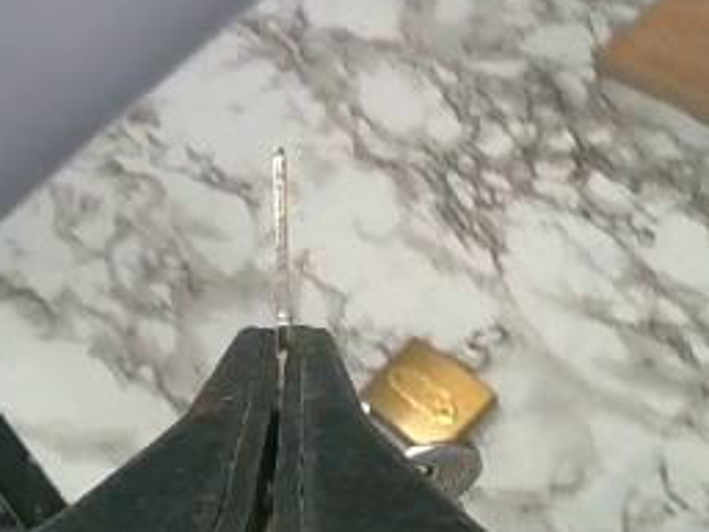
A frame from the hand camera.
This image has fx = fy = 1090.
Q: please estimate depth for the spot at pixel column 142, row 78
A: Roughly 93.6 cm from the viewpoint.
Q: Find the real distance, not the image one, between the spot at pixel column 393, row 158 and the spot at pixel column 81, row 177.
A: I get 26.4 cm.
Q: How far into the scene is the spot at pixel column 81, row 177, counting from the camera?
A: Maybe 85.4 cm.
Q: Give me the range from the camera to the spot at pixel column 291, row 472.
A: It's roughly 9.4 cm from the lens.
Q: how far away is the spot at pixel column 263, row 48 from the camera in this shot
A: Approximately 87.5 cm.
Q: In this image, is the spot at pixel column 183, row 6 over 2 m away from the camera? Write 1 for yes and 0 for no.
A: 0
